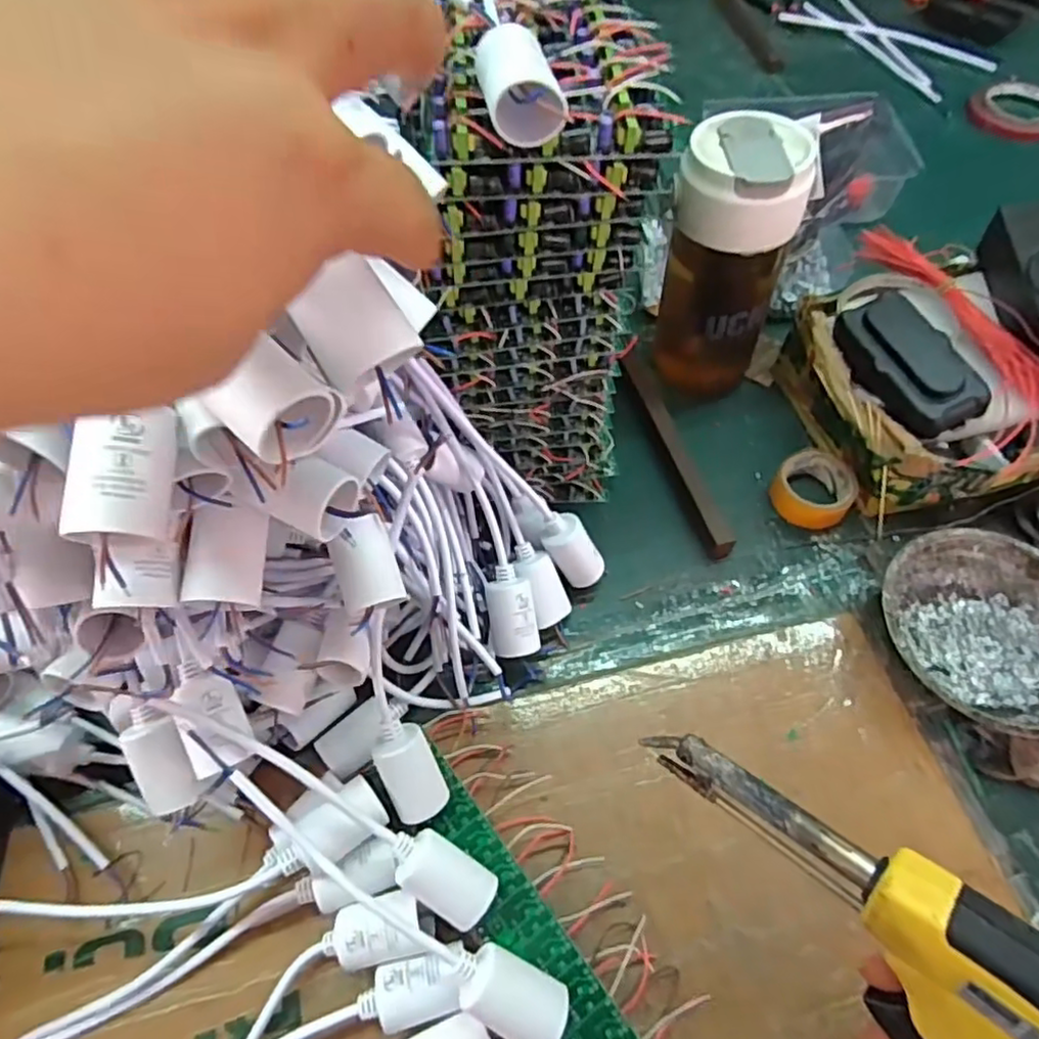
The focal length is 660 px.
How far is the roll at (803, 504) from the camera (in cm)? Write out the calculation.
Edge pixels: (778, 469), (847, 513)
Real size ~ 5.9 cm
Size in the image = sqrt((847 - 778)**2 + (513 - 469)**2) = 82 px
Depth = focal length * real size / size in the image = 660 * 5.9 / 82 = 47.5 cm
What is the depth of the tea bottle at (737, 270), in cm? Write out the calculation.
Edge pixels: (773, 112), (679, 393)
Real size ~ 21.2 cm
Size in the image = sqrt((773 - 679)**2 + (393 - 112)**2) = 296 px
Depth = focal length * real size / size in the image = 660 * 21.2 / 296 = 47.3 cm
